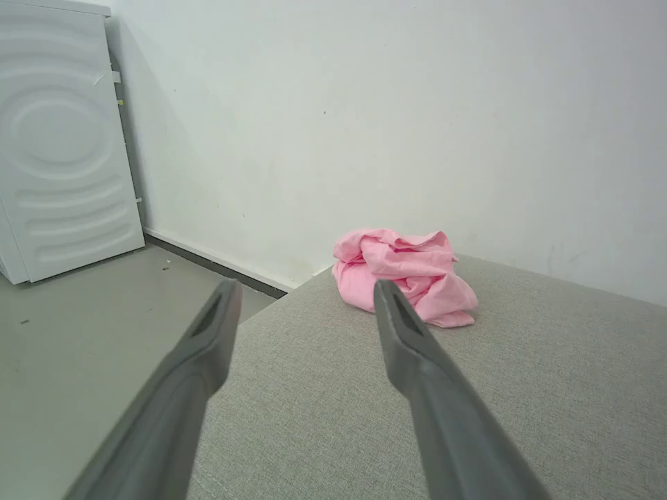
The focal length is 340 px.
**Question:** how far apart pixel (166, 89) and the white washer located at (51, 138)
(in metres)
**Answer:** Roughly 0.408 meters.

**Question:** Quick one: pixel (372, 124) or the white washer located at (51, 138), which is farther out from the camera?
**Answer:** Farther: the white washer located at (51, 138)

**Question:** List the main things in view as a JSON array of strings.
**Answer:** ["crumpled cloth", "flat fabric-textured surface", "wall", "floor", "appliance-like object with an embossed panel", "two gripper fingers"]

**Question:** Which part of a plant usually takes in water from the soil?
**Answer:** The roots usually take in water from the soil.

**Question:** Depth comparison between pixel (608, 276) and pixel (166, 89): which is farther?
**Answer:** It would be pixel (166, 89).

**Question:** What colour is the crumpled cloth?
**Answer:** The crumpled cloth is pink.

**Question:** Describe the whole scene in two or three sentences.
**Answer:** A crumpled piece of cloth lies on a wide, flat surface with a woven texture, next to a plain wall. To the left is a smooth floor with a white appliance-like object standing on it, its panel embossed with curved shapes. Two gripper fingers reach in from the bottom of the picture.

